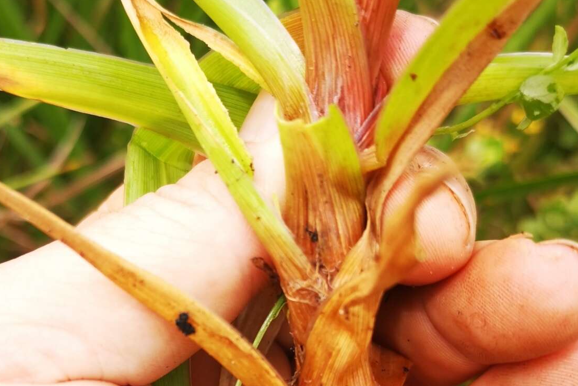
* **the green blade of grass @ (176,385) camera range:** 14.6 centimetres.
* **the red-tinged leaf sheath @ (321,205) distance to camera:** 13.1 centimetres.
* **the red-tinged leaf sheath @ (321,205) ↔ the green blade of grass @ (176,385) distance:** 3.5 centimetres.
